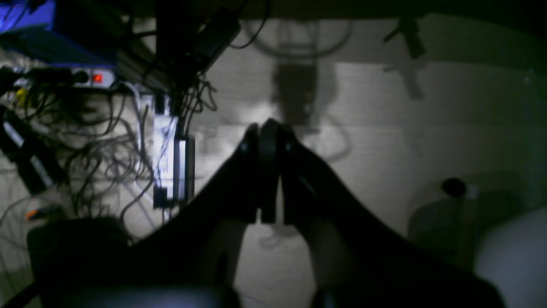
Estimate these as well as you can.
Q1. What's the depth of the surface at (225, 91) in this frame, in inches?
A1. 27.3

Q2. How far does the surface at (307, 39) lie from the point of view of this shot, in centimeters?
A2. 70.0

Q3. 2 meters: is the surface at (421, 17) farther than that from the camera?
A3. no

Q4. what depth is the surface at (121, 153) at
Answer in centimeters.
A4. 66.5

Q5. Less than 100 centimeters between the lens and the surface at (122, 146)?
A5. yes

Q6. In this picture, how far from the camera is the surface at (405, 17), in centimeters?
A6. 72.9

